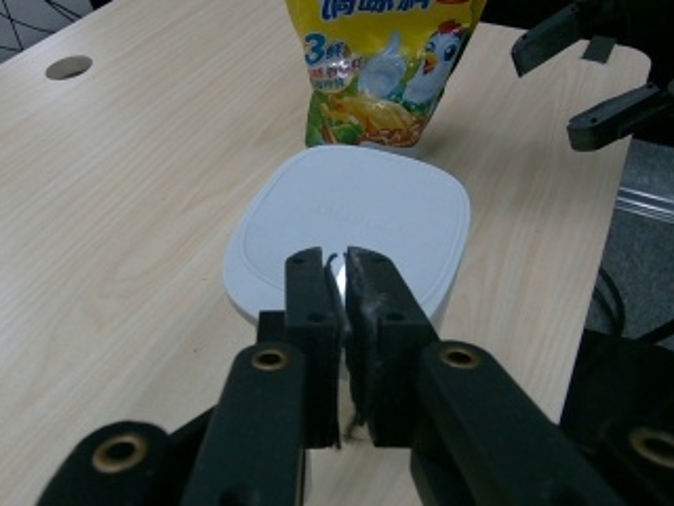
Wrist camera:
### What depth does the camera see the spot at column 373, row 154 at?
Around 17.5 cm.

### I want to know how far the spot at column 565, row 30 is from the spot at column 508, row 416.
Around 29.3 cm.

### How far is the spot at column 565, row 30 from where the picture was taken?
Around 28.3 cm.

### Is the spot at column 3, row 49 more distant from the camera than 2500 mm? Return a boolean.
False

